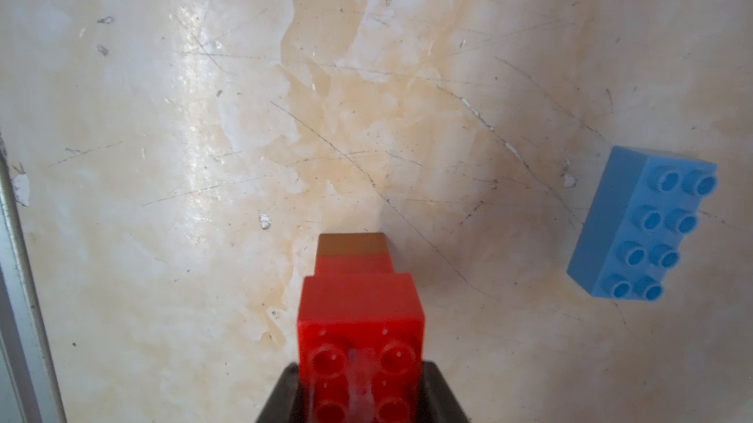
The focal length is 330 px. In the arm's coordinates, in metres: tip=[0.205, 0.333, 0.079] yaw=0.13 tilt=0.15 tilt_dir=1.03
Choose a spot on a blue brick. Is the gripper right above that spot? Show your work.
Blue brick: at (656, 185)
Spot straight below the gripper: (358, 391)
Error right in the picture: about 0.128 m
Error up in the picture: about 0.043 m
Picture right, in the arm's axes = (cos(yaw), sin(yaw)) = (cos(0.13), sin(0.13)) = (0.992, 0.130)
Picture up, in the arm's axes = (-sin(yaw), cos(yaw)) = (-0.130, 0.992)
Move = error right * picture right + error up * picture up = 0.128 * (0.992, 0.130) + 0.043 * (-0.130, 0.992) = (0.121, 0.059) m
New position = tip + move = (0.205, 0.333) + (0.121, 0.059) = (0.326, 0.392) m
Distance to move = sqrt(0.121^2 + 0.059^2) = 0.135 m
Lined up (within 0.02 m)? 0.135 >= 0.02, so no
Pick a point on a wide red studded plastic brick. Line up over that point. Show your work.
Wide red studded plastic brick: at (361, 316)
Spot straight below the gripper: (358, 391)
Error right in the picture: about 0.000 m
Error up in the picture: about 0.029 m
Picture right, in the arm's axes = (cos(yaw), sin(yaw)) = (cos(0.13), sin(0.13)) = (0.992, 0.130)
Picture up, in the arm's axes = (-sin(yaw), cos(yaw)) = (-0.130, 0.992)
Move = error right * picture right + error up * picture up = 0.000 * (0.992, 0.130) + 0.029 * (-0.130, 0.992) = (-0.004, 0.029) m
New position = tip + move = (0.205, 0.333) + (-0.004, 0.029) = (0.201, 0.362) m
Distance to move = sqrt((-0.004)^2 + 0.029^2) = 0.029 m
Already lined up (within 0.02 m)? 0.029 >= 0.02, so no
